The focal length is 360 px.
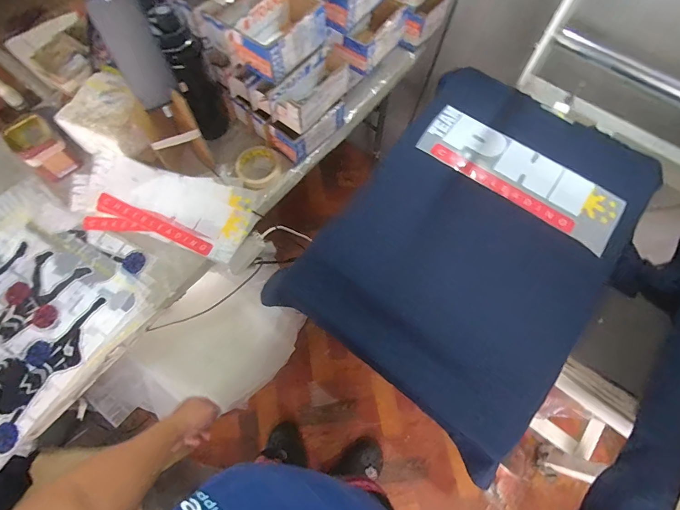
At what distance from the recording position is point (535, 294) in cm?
59.7

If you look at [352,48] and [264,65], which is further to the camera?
[352,48]

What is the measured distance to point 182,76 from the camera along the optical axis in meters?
0.702

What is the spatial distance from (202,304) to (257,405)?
1.863ft

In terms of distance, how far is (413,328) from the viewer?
63.4 centimetres

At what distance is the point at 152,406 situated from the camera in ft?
2.879

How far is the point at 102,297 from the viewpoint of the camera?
0.707m

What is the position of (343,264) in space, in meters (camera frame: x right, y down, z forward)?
(0.007, 0.016, 0.628)

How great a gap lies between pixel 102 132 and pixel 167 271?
0.320 m

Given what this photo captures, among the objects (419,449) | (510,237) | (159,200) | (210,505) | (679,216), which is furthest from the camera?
(419,449)

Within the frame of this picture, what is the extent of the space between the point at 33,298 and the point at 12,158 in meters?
0.366

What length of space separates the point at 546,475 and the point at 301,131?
1396 mm

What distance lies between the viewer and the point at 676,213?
3.452 feet

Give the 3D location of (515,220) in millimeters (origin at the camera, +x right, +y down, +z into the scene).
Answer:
(308, -61, 636)

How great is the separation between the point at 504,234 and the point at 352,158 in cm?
133.5

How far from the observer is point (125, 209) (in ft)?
2.550

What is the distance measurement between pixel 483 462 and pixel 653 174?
60.6 centimetres

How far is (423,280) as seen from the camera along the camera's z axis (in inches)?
25.72

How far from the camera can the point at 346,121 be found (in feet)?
2.888

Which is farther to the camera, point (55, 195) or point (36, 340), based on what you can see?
point (55, 195)

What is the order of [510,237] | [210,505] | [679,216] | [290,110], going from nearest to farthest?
[210,505] → [510,237] → [290,110] → [679,216]

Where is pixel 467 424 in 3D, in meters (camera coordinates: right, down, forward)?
(0.193, 0.257, 0.553)

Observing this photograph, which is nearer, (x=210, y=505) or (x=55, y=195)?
(x=210, y=505)
